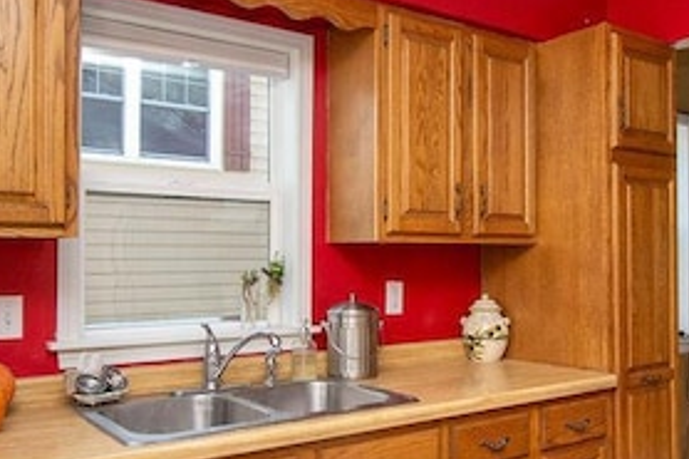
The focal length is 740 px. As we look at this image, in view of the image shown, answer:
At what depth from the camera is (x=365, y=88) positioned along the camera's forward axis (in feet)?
8.29

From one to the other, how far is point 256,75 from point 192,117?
0.28 m

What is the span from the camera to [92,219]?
2.30 metres

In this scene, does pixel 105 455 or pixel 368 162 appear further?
pixel 368 162

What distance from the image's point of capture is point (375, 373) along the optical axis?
256 centimetres

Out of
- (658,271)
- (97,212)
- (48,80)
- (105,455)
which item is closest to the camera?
(105,455)

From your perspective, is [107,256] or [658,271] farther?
[658,271]

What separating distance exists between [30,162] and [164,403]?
798mm

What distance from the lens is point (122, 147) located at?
237 cm

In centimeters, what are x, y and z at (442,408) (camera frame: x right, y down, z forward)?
(28, 51, 210)

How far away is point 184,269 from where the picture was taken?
2.48m

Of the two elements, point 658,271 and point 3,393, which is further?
point 658,271

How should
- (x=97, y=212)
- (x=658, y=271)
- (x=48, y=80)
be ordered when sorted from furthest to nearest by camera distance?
(x=658, y=271) > (x=97, y=212) > (x=48, y=80)

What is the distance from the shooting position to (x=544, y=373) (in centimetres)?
262

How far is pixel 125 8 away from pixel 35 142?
25.0 inches

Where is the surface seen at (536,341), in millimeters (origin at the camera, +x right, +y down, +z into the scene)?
(754, 438, 2857)

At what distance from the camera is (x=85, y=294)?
2266 millimetres

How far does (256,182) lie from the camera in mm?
2631

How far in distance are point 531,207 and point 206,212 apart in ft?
4.04

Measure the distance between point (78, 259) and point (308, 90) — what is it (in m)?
0.99

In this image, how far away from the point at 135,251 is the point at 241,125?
585 mm

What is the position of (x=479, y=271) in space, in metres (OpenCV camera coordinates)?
(0.58, 0.18, 3.13)

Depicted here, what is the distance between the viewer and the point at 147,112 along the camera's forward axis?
2415 millimetres
